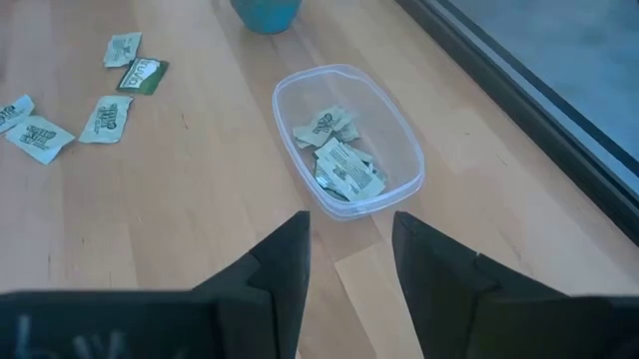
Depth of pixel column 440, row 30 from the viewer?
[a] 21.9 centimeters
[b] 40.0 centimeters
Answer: [b]
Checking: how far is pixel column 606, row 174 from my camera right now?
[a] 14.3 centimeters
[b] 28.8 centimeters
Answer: [b]
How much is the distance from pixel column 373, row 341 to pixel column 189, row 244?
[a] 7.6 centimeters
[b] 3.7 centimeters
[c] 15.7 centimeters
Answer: [c]
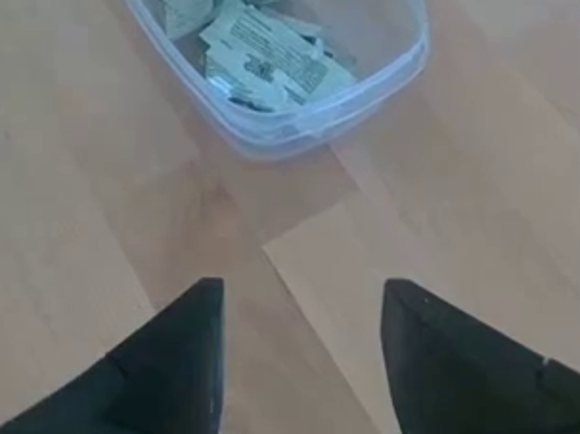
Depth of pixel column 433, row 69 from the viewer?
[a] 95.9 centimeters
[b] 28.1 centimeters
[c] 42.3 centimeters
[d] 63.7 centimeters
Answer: [b]
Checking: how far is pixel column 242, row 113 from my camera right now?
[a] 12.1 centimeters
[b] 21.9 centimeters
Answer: [b]
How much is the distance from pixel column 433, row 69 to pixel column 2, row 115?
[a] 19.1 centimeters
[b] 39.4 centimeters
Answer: [a]
